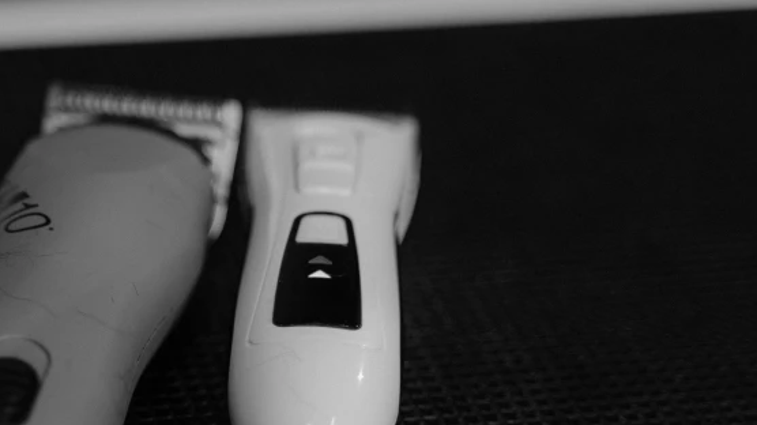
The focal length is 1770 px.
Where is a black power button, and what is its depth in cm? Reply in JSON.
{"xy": [319, 275], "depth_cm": 53.6}
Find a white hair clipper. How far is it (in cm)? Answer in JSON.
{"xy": [56, 343], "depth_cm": 49.6}
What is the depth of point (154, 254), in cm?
53.7
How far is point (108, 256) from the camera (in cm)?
52.7
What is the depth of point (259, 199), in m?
0.580
